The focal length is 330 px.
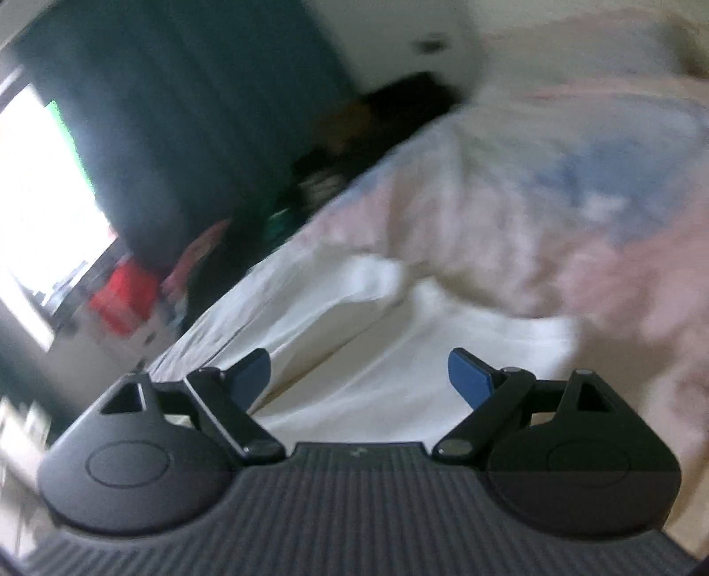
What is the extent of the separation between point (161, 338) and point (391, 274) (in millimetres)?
1347

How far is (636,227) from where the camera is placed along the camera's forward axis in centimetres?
26.1

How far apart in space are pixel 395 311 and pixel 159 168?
1593mm

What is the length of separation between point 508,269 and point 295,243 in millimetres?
471

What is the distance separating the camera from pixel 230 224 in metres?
1.612

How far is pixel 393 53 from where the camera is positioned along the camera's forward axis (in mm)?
1394

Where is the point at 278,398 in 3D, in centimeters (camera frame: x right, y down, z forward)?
(-10.3, 14.1, 38.2)

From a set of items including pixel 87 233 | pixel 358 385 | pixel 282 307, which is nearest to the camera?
pixel 358 385

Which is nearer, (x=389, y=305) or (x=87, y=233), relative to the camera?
(x=389, y=305)

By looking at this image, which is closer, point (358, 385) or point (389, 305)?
point (358, 385)

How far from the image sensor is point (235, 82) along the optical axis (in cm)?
147.7

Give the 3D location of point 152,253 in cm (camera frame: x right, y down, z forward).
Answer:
(-106.8, -15.2, 144.7)

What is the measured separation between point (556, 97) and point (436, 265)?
551 millimetres

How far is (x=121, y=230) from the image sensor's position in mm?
1353

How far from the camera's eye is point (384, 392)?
1.008ft

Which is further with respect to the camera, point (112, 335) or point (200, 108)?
point (200, 108)

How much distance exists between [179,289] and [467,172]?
1.287m

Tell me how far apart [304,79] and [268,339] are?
1729 millimetres

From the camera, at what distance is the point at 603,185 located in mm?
333

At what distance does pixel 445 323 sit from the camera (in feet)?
1.102

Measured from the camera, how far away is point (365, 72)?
65.47 inches

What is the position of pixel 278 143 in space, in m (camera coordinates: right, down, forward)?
(-0.454, -0.769, 1.667)

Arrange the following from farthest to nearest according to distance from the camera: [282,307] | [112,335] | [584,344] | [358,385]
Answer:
[112,335]
[282,307]
[358,385]
[584,344]
